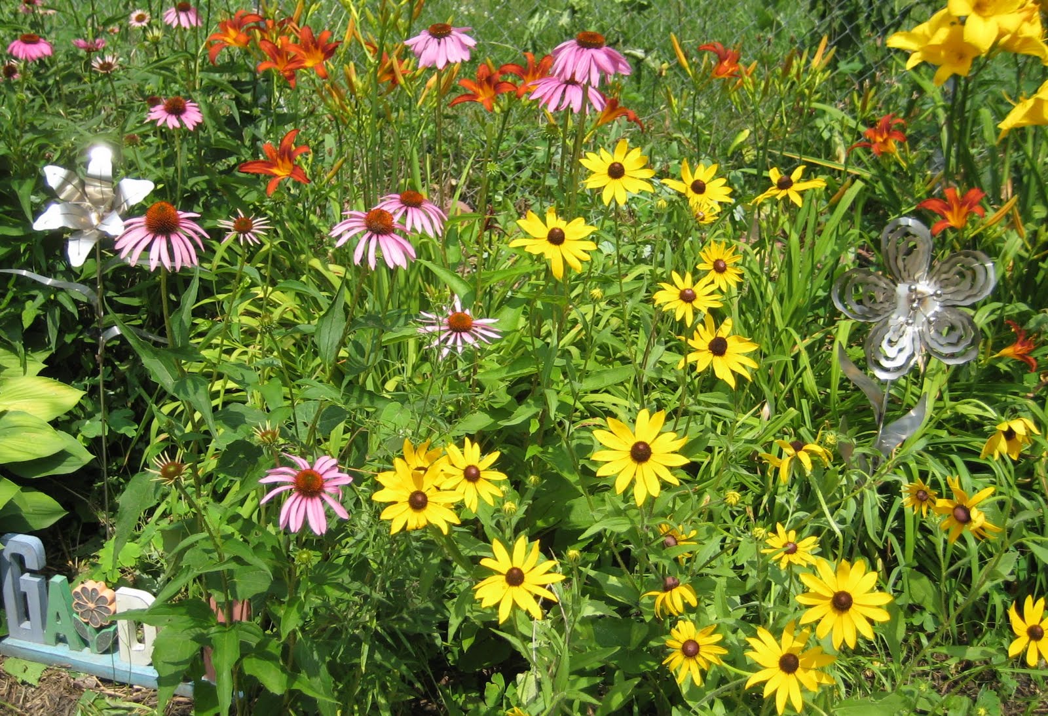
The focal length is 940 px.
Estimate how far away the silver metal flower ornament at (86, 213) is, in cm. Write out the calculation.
Edges: (111, 149), (33, 229)
Real size ≈ 20.8 cm
Apparent size = √((111 − 33)² + (229 − 149)²) = 112 px
Depth = focal length × real size ÷ apparent size = 940 × 20.8 ÷ 112 = 174.6 cm
